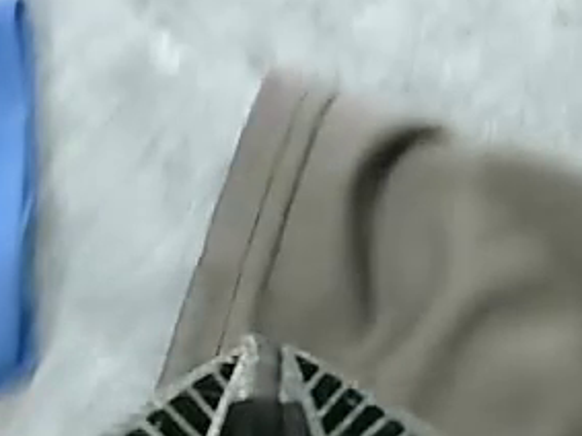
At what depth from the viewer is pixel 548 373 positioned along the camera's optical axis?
0.715 ft

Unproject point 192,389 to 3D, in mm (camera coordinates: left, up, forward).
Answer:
(12, -21, 116)

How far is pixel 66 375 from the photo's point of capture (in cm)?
22.6

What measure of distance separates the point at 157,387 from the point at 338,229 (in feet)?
0.189

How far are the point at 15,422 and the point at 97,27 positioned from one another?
0.108m

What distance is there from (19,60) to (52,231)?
0.159 feet

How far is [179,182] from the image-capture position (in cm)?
24.3

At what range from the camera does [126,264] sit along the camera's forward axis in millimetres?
236

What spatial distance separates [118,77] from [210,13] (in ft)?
0.102

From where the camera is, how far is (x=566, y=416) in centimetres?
21.2

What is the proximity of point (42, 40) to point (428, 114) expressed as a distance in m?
0.108

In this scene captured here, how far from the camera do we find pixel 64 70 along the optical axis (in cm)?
25.6

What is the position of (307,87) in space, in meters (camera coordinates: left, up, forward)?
(-0.004, 0.035, 0.248)

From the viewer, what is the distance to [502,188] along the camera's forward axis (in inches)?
9.23

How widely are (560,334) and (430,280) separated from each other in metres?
0.033

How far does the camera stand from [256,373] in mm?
121

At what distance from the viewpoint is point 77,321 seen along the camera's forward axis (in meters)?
0.231

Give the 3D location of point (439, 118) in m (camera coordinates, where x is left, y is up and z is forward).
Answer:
(-0.039, 0.026, 0.245)
